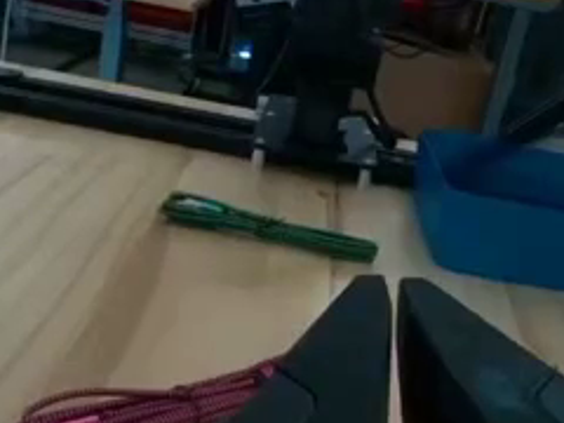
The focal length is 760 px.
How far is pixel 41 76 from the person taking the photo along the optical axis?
2.854ft

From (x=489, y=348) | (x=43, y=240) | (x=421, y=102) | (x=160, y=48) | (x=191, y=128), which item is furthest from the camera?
(x=160, y=48)

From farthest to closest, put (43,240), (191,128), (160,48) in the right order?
(160,48)
(191,128)
(43,240)

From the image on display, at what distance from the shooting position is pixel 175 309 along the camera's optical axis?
0.474 m

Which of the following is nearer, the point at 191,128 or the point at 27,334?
the point at 27,334

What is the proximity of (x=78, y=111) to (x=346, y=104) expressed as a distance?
266mm

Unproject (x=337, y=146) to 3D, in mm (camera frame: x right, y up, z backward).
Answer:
(56, 65, -759)

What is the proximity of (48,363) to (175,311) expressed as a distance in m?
0.091

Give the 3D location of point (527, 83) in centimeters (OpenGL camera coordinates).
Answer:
(90.8, 47.4, -274.3)

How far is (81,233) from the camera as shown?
0.549 metres

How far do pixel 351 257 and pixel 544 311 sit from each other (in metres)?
0.149

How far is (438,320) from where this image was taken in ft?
0.292

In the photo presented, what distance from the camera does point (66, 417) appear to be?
35.3 centimetres

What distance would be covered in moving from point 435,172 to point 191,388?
30.7 cm

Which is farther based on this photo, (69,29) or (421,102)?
(69,29)

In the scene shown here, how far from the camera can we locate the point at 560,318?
0.552 m

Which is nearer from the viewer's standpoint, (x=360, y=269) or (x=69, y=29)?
(x=360, y=269)

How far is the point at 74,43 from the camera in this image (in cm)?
396.8

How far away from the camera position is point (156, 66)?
3725 mm

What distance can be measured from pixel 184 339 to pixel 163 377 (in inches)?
1.56

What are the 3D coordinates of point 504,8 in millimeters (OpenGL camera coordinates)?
(683, 625, -2279)

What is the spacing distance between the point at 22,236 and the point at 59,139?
0.677 feet

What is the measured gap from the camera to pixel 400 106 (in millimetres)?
2316
